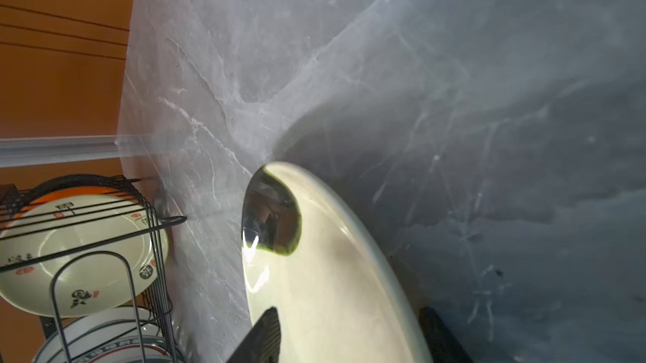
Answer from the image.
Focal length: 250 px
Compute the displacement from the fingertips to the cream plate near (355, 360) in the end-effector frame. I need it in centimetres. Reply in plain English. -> Reaching the cream plate near (355, 360) means the fingers travel 0.2 cm to the right, 3.3 cm down and 0.5 cm forward.
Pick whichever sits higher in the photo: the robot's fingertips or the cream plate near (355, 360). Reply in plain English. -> In the photo, the robot's fingertips appear higher than the cream plate near (355, 360).
